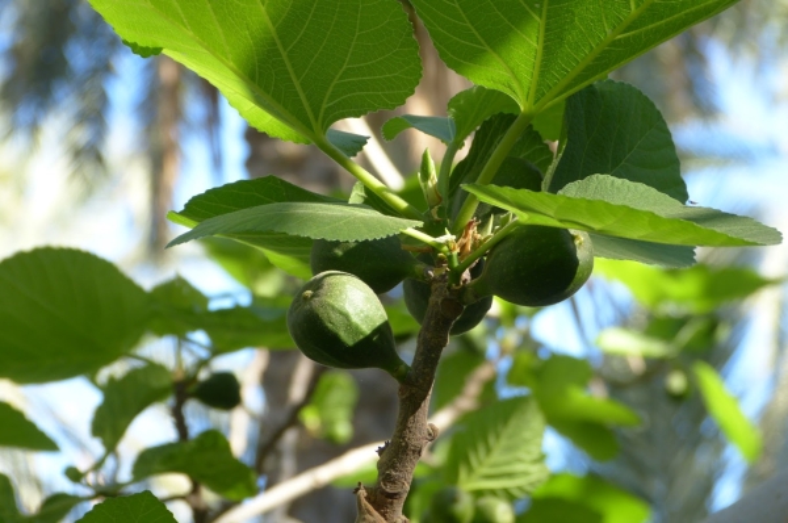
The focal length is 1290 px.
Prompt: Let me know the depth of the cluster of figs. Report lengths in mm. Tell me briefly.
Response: 480 mm from the camera.

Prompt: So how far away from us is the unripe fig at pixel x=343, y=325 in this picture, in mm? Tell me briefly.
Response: 449 mm.

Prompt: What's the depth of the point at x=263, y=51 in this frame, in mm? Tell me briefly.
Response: 470 mm.

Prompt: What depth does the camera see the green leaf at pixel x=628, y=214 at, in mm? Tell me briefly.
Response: 400 mm from the camera.

